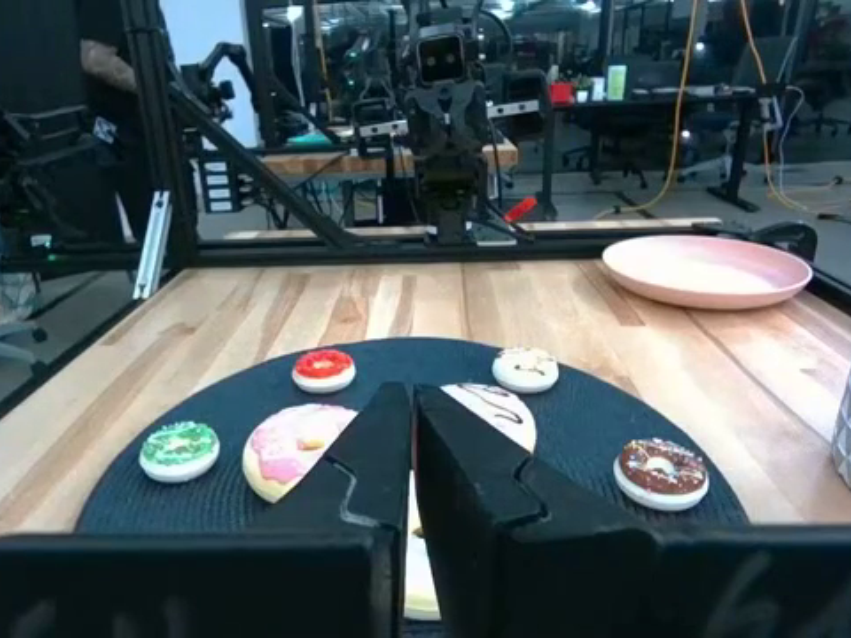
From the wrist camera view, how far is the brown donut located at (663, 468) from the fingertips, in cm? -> 28 centimetres
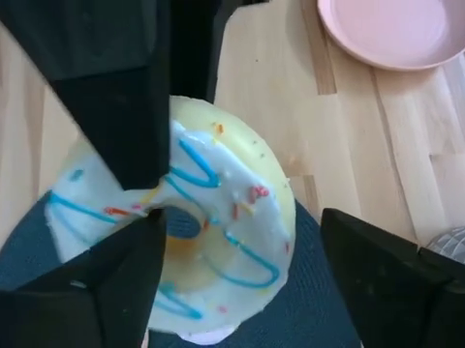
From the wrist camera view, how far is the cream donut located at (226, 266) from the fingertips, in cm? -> 2 centimetres
